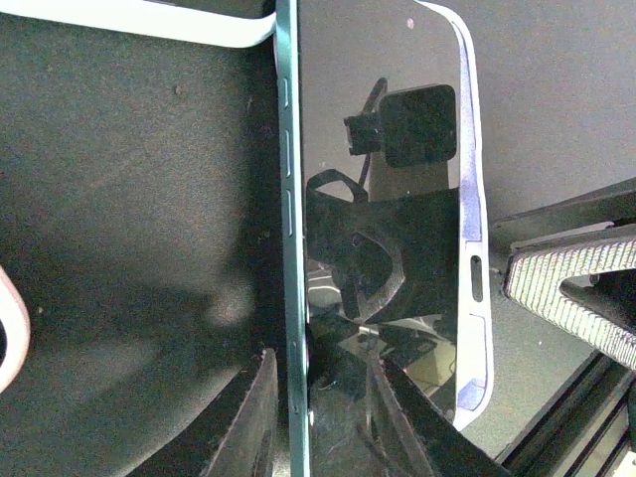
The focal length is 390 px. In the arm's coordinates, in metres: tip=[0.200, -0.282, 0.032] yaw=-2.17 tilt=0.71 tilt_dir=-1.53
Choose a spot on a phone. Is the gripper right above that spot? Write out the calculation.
Phone: pixel (385, 224)
Spot straight below the gripper: (307, 368)
Gap right in the image ~ 0.026 m
Gap up in the image ~ 0.037 m
Image right, in the arm's axes = (cos(yaw), sin(yaw)) = (cos(-2.17), sin(-2.17)) = (-0.564, -0.826)
Image up, in the arm's axes = (-sin(yaw), cos(yaw)) = (0.826, -0.564)
Move = gap right * image right + gap up * image up = 0.026 * (-0.564, -0.826) + 0.037 * (0.826, -0.564) = (0.016, -0.042) m
Target = tip + move = (0.200, -0.282) + (0.016, -0.042) = (0.216, -0.324) m
Distance to move = sqrt(0.016**2 + (-0.042)**2) = 0.045 m
Lined up (within 0.02 m)? 0.045 >= 0.02, so no
